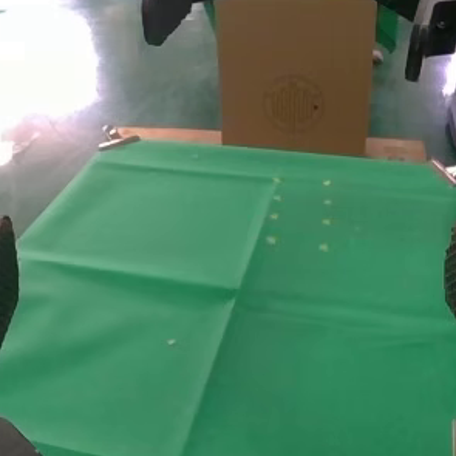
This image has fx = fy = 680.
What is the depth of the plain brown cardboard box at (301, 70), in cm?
169.3
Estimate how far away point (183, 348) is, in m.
0.756
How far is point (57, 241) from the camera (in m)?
0.912
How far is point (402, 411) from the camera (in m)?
0.684
